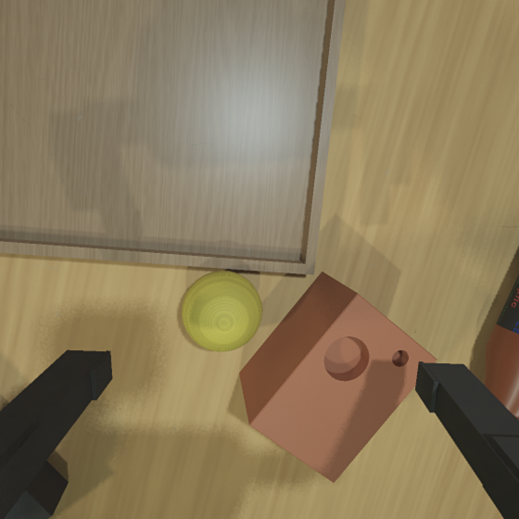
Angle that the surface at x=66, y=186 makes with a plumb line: 90 degrees
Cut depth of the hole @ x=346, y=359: 0.008 metres
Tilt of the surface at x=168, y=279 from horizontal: 0 degrees
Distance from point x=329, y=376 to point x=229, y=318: 0.051 metres
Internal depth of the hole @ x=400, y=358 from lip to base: 0.007 metres
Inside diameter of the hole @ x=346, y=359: 0.021 metres
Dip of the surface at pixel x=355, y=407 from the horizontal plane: 0 degrees
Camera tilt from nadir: 12 degrees
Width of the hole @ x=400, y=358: 0.008 metres
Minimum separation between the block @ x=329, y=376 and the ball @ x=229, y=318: 0.015 metres
